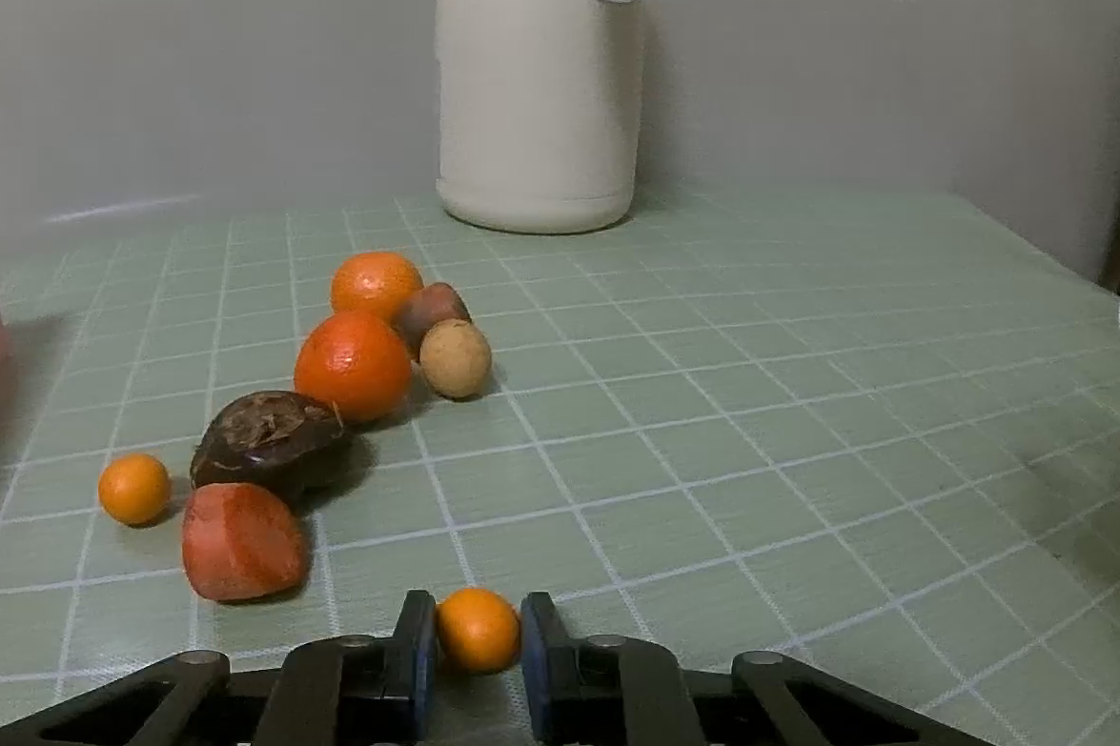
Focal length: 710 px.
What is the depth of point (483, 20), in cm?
34.0
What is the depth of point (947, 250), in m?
0.444
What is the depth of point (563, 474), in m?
0.221
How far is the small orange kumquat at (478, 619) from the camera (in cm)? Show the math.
True size ≈ 1.9 cm
Edge pixels: (478, 587), (478, 674)
Size in pixels = 674 - 587 = 87 px
Distance = focal length × true size / size in pixels = 710 × 1.9 / 87 = 15.5 cm
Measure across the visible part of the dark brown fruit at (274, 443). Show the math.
True size ≈ 4.2 cm
Edge pixels: (203, 434), (344, 452)
Size in pixels = √((344 - 203)² + (452 - 434)²) = 142 px
